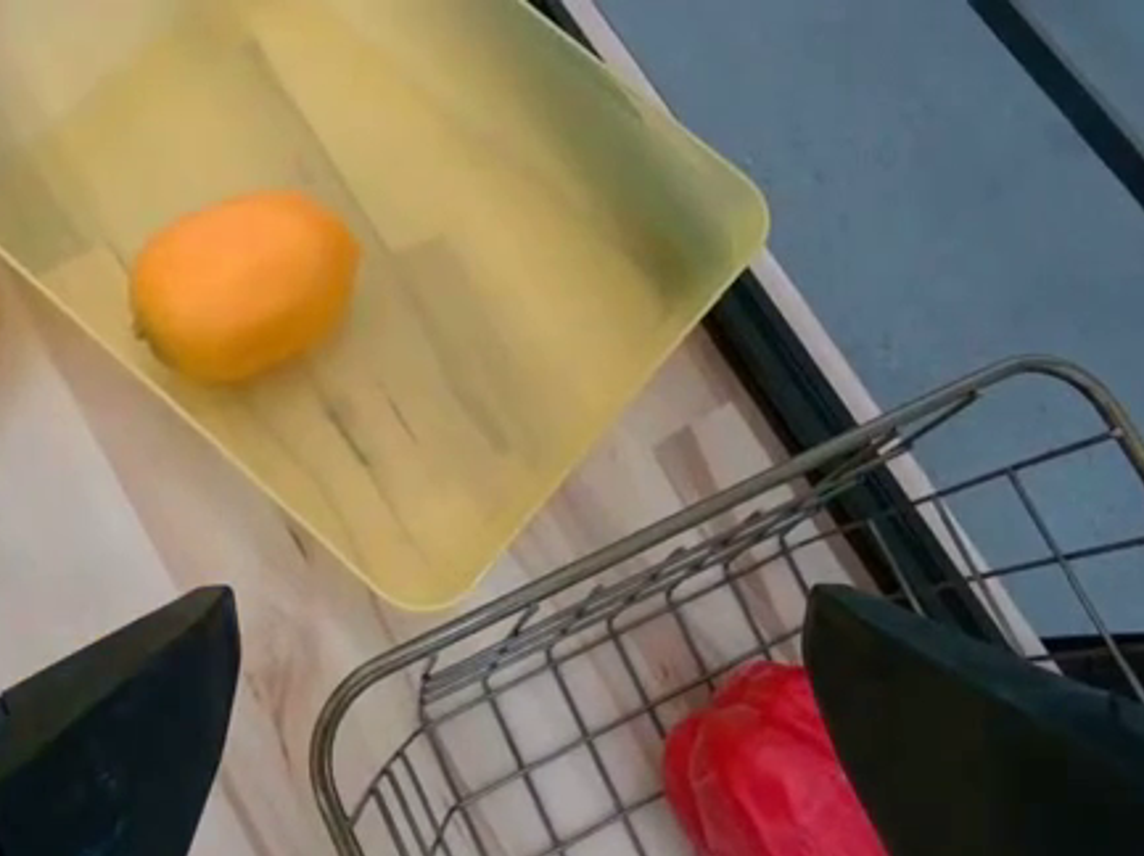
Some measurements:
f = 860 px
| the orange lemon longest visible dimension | 3.2 inches |
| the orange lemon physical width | 2.3 inches |
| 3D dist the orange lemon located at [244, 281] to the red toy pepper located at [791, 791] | 8.8 inches |
